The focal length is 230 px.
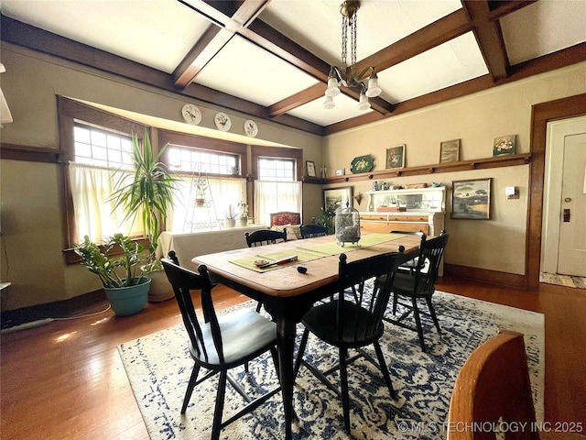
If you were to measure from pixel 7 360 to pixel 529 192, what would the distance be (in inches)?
216

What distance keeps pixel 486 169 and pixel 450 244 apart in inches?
46.9

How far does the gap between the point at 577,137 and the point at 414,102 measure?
2109 mm

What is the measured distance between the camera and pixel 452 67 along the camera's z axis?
9.47 feet

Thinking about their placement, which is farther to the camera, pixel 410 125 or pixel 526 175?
pixel 410 125

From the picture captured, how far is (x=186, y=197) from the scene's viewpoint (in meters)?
3.47

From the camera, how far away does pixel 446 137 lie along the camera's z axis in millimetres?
3564

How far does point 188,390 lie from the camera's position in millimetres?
1267

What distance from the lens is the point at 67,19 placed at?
204cm

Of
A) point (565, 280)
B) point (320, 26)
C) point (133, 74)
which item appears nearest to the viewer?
point (320, 26)

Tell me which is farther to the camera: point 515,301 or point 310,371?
point 515,301

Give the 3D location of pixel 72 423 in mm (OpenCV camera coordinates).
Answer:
(-1192, 1097, 1236)

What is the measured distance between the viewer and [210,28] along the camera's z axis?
2.15 metres

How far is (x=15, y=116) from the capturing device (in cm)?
212

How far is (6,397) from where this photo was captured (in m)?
1.40

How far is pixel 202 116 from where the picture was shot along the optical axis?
329 cm

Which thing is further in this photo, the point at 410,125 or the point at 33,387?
the point at 410,125

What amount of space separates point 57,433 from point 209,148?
3424mm

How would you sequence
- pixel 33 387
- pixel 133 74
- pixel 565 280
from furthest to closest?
pixel 565 280
pixel 133 74
pixel 33 387

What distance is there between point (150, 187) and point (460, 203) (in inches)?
167

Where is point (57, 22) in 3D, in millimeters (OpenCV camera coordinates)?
(-2132, -1785, 2066)

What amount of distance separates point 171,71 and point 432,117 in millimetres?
3859

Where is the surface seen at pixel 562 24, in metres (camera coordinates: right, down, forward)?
(2.57, -1.86, 2.17)
